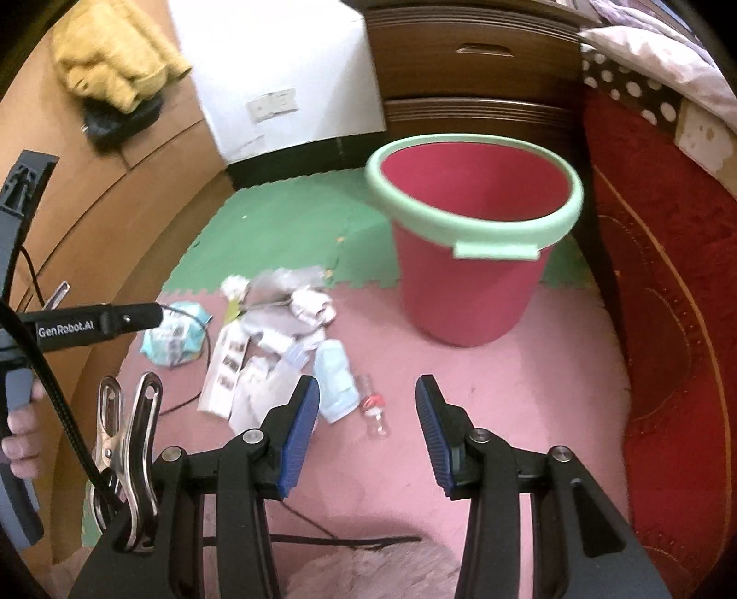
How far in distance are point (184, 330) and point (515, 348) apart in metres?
0.62

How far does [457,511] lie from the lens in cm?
28.4

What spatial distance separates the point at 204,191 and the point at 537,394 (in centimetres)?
111.1

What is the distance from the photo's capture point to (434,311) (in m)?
0.37

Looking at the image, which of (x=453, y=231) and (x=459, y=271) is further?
(x=459, y=271)

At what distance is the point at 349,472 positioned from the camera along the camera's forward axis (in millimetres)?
342

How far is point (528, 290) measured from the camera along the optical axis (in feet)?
1.03

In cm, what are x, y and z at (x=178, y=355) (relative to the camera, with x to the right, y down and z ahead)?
(-39.6, 9.4, 48.4)

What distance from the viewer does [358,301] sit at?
524 mm

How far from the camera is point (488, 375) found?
0.39 metres

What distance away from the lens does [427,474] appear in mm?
324

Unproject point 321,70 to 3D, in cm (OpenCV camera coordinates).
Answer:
(-14.9, -73.6, 62.7)

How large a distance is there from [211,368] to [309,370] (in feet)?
0.58

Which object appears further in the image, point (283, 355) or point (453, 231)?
point (283, 355)

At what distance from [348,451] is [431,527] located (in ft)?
0.52

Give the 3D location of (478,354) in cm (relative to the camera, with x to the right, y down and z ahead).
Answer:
(17.0, 6.9, 41.7)

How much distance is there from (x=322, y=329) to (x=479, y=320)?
0.26m

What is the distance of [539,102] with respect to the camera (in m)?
0.35

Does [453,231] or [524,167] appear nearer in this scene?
[453,231]

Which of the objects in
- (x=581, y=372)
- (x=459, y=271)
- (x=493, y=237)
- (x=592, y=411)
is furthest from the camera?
(x=581, y=372)

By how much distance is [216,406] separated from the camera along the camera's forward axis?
0.38 m

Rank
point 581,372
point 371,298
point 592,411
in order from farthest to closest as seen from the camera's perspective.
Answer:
point 371,298 → point 581,372 → point 592,411

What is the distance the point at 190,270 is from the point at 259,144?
1.713 feet
